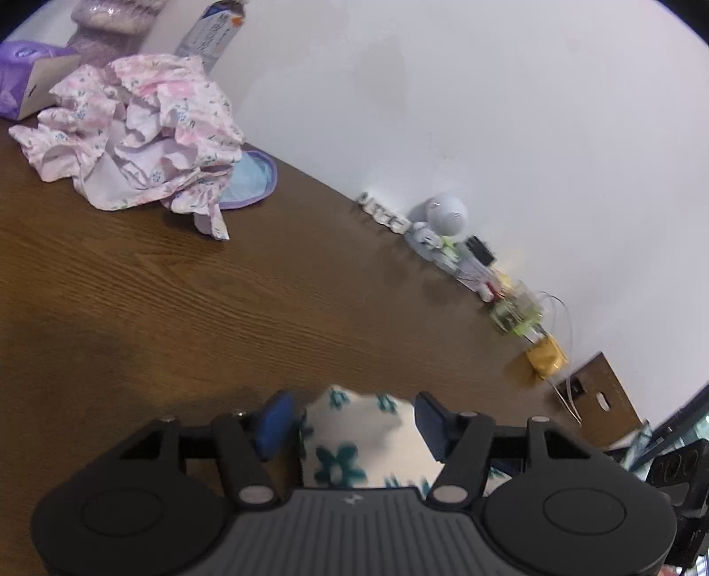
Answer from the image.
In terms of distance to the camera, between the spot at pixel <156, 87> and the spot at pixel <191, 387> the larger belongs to the spot at pixel <156, 87>.
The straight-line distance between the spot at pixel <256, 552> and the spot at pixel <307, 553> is 0.3 inches.
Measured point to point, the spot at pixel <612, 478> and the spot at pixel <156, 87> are 14.6 inches apart.
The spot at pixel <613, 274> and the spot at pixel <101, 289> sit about 55.3 inches from each other.
